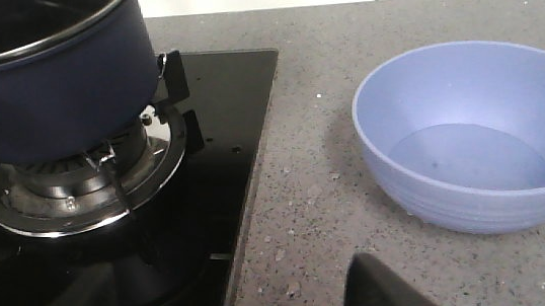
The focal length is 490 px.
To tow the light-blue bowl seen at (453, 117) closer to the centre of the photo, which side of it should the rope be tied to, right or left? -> Left
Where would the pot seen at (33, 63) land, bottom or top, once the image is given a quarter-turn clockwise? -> Top
